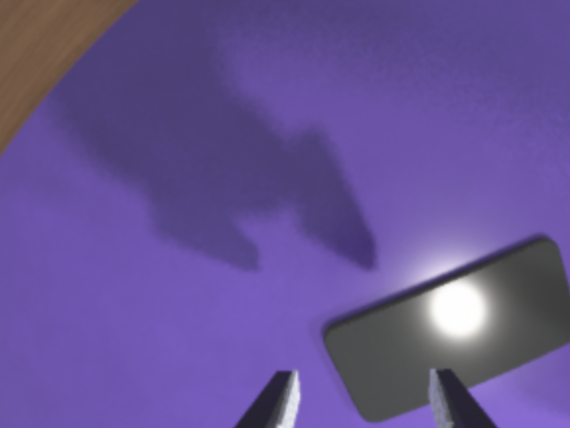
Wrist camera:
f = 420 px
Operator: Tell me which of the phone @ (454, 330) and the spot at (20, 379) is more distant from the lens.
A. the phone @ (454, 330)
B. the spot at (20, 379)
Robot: B
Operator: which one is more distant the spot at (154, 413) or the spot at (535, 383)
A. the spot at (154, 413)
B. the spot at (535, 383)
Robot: A
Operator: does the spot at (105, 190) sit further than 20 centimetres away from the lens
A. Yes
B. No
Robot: A
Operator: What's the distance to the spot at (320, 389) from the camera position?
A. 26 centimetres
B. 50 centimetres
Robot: A
